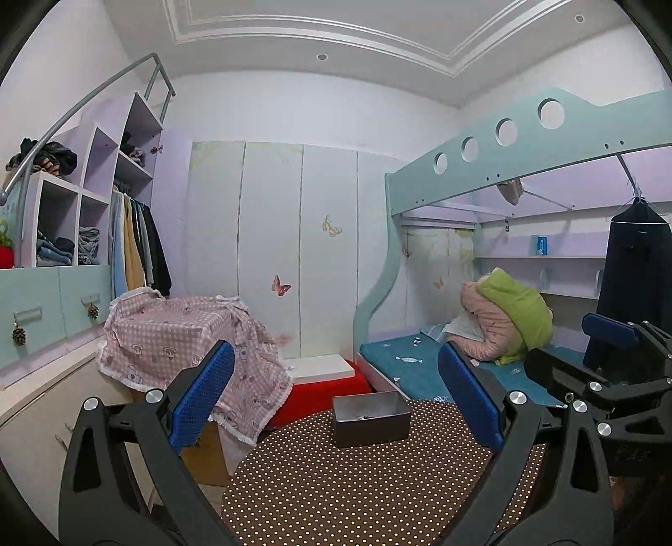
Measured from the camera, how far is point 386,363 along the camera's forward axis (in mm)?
1425

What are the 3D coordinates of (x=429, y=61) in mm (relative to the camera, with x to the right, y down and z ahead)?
(749, -1682, 1458)

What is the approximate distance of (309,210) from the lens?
1.657 m

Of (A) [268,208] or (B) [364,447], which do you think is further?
(A) [268,208]

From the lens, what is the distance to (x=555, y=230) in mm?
1294

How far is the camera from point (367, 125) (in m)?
1.765

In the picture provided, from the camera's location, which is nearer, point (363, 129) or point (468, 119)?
point (363, 129)

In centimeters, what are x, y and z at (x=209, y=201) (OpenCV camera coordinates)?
(-80.3, -43.6, 146.0)

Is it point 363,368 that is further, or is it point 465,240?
point 465,240

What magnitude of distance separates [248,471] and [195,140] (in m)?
1.825

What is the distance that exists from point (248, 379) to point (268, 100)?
6.005 ft

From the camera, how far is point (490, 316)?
1310 mm

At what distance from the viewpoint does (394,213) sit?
173.5 centimetres

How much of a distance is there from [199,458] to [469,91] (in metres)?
3.233

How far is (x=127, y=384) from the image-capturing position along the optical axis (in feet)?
2.211

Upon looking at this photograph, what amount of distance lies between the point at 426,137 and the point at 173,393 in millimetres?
2365

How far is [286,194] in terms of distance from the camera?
5.276 ft

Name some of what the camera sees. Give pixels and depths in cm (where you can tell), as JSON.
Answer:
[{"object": "small dark metal box", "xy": [371, 418]}, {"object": "teal mattress", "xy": [412, 366], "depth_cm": 136.6}, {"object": "brown polka-dot cloth", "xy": [357, 492], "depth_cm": 28.3}, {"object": "pink checked cloth", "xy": [189, 336], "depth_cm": 78.5}, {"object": "white board", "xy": [321, 368], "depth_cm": 147.9}]
